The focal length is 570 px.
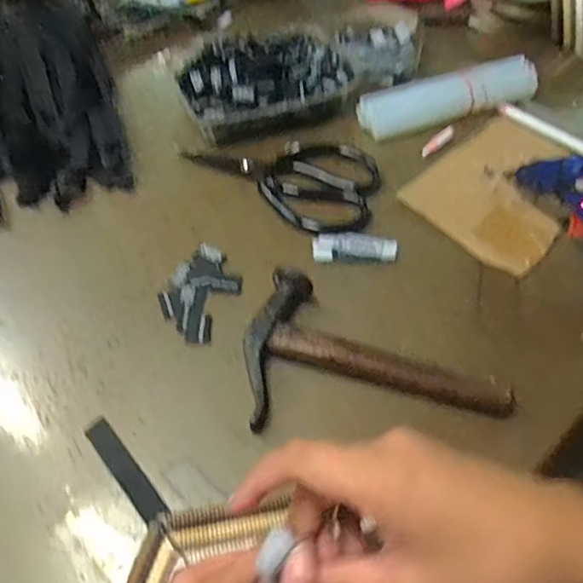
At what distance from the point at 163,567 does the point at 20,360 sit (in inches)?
7.07

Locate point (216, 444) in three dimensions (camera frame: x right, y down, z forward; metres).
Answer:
(-0.050, 0.101, 0.381)

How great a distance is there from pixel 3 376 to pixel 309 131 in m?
0.346

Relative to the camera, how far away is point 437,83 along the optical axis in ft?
2.007

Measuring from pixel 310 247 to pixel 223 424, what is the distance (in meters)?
0.169

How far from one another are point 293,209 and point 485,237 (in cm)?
16.5

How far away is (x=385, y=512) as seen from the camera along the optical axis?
222mm

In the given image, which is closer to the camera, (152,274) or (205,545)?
(205,545)

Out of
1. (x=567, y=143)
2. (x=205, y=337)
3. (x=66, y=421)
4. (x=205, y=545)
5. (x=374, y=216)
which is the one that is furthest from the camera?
(x=567, y=143)

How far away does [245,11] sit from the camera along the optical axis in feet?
2.283

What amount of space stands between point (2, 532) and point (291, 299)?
236 millimetres

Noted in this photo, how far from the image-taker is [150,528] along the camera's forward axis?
345 mm

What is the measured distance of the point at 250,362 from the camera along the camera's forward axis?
1.292 feet

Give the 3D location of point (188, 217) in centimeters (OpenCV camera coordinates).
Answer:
(-8.9, -6.4, 49.5)

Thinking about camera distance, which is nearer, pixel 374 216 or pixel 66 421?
pixel 66 421

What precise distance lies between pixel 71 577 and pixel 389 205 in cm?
36.3

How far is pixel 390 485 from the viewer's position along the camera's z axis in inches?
8.78

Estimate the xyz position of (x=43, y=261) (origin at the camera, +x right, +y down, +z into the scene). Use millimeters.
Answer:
(-202, -25, 467)

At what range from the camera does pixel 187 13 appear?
0.663 m

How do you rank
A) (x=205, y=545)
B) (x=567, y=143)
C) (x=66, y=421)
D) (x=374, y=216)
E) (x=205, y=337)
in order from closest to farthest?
1. (x=205, y=545)
2. (x=66, y=421)
3. (x=205, y=337)
4. (x=374, y=216)
5. (x=567, y=143)

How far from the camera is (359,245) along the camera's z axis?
477 mm

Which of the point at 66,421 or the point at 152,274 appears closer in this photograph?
the point at 66,421

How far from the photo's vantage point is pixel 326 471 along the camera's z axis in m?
0.226
